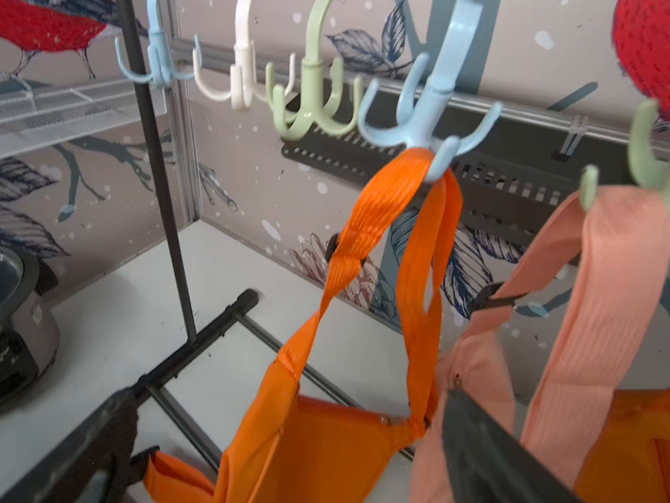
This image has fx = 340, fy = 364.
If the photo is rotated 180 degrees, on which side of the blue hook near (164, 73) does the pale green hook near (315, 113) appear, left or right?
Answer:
left
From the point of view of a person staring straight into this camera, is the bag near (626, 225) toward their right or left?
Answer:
left
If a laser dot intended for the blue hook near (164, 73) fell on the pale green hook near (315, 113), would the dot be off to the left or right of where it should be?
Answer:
right
